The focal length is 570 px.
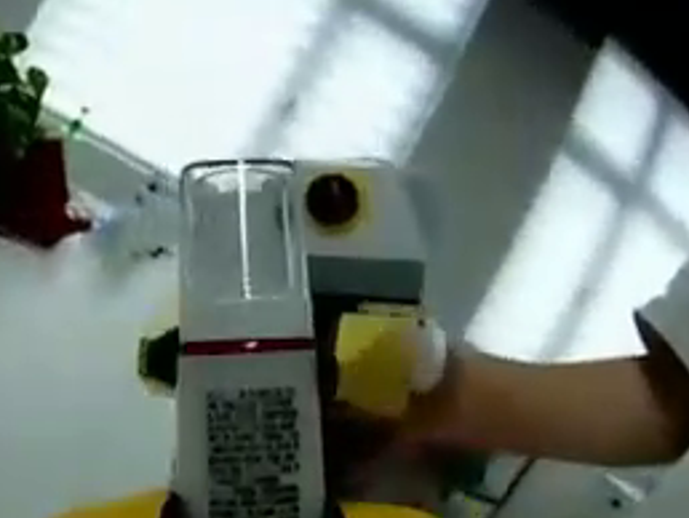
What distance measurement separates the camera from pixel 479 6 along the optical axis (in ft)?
8.40

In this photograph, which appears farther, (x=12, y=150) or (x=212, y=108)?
(x=212, y=108)

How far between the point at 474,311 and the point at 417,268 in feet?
8.39

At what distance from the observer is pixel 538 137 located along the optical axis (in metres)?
2.67

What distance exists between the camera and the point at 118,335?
31.04 inches

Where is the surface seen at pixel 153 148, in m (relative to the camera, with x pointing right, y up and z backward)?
(-0.826, 0.489, -2.342)

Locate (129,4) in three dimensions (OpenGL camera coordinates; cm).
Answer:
(-92.4, 115.9, -222.8)

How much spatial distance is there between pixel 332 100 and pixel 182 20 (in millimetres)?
766

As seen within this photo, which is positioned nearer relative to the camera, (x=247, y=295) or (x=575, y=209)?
(x=247, y=295)

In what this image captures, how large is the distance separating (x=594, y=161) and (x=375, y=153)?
3.950 ft

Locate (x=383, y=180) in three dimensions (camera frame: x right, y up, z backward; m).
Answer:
(0.017, 0.034, -0.245)

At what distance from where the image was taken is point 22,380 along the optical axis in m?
0.50

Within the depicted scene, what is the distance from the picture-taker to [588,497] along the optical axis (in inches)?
102.01

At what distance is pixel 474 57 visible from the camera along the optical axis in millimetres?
2556

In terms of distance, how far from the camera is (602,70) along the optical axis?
106.27 inches

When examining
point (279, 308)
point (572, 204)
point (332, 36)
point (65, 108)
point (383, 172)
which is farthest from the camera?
point (572, 204)

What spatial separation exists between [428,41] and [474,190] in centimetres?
73.2

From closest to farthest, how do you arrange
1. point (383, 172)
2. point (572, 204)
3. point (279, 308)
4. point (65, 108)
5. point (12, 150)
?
point (279, 308) → point (383, 172) → point (12, 150) → point (65, 108) → point (572, 204)

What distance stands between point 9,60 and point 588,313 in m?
2.86

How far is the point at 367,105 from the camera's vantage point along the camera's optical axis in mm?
2518

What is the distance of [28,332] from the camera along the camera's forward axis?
60.6cm

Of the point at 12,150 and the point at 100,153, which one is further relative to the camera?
the point at 100,153

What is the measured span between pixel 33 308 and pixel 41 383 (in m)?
0.20
